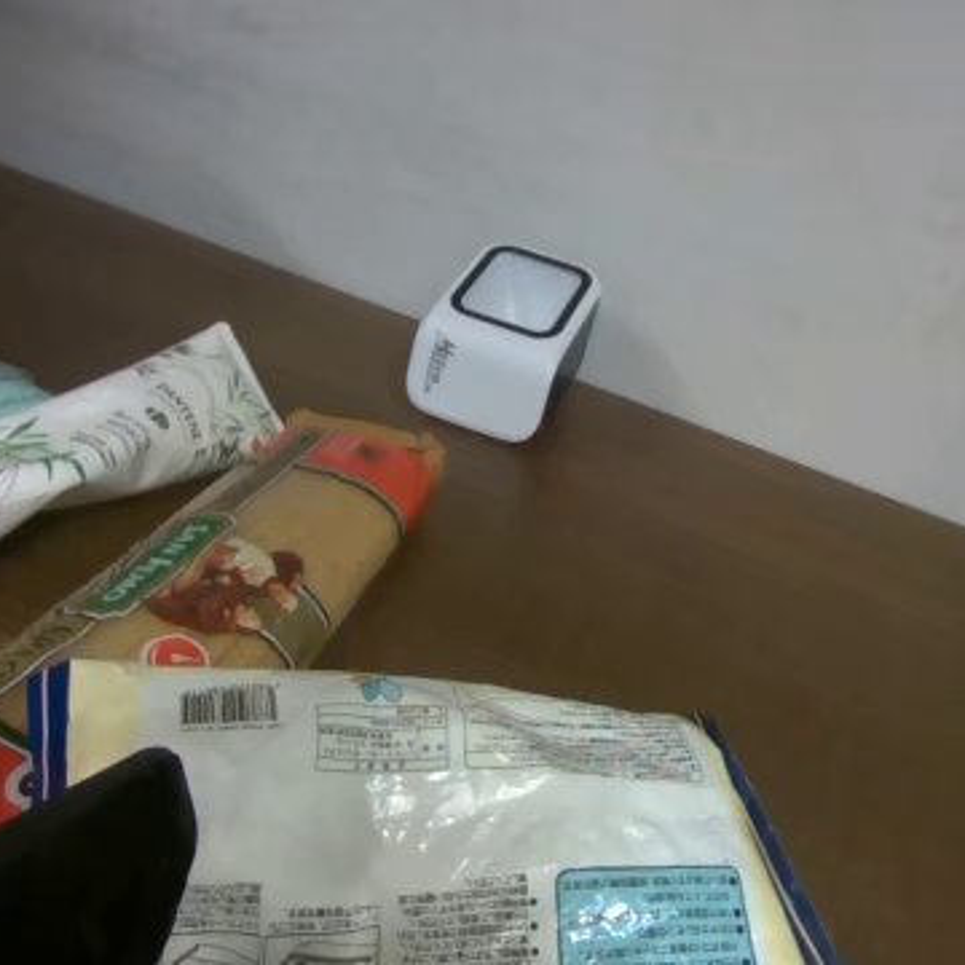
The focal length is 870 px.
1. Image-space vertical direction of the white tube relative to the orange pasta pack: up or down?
up
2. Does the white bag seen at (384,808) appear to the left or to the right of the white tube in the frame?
right
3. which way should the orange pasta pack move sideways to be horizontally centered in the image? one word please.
right
